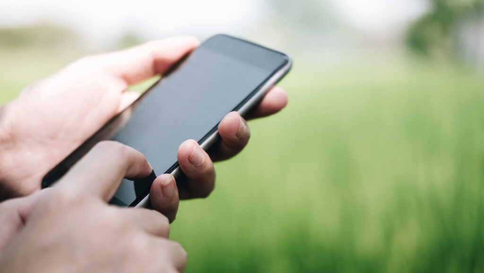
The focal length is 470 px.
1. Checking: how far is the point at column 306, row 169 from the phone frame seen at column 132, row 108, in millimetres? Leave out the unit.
146
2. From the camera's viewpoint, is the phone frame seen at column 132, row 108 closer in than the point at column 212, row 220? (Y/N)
Y
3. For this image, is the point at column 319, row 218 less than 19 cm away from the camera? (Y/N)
N
